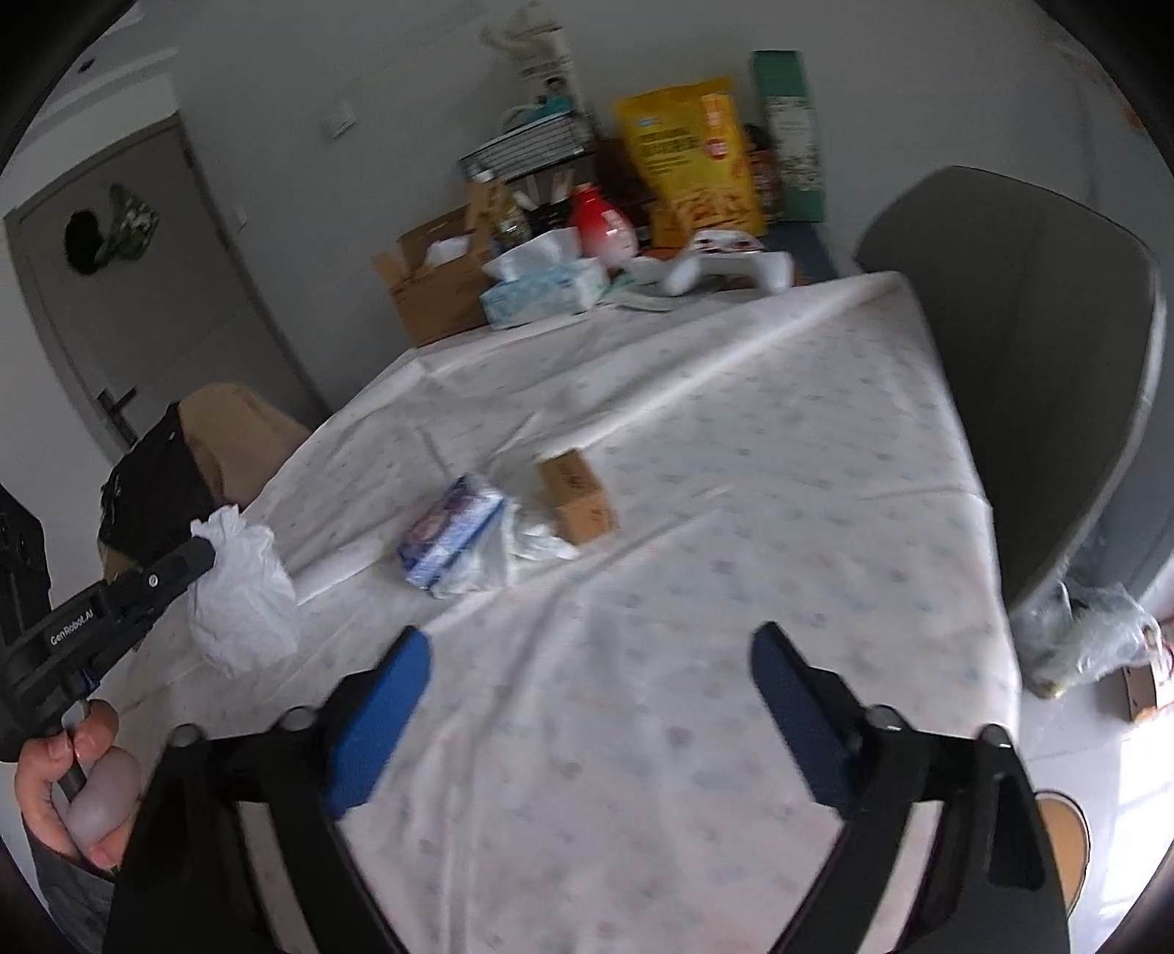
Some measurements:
If the white game controller at pixel (727, 268) were slid to the blue-purple tissue packet at pixel (448, 533), which way would it move in the image, down or up?

down

Picture-wise, is the crumpled white wrapper at pixel (525, 547) up or down from the yellow snack bag at pixel (694, 158)?

down

Can you tell me if the small brown box at pixel (580, 496) is narrow enough for a gripper that opens to 0.01 m?

nope

The yellow snack bag at pixel (694, 158) is where the cardboard box at pixel (434, 283) has to end up. Which way does it move, left or right?

right

To end up at the white game controller at pixel (727, 268), should the crumpled white wrapper at pixel (525, 547) be nudged left or right?

right

With the white game controller at pixel (727, 268) as the reference, is the tissue box at pixel (547, 287) to its left or right in the image?

left

Using the pale patterned cloth at pixel (734, 441) as the origin, is the white game controller at pixel (727, 268) up or down along the image's vertical axis?

up

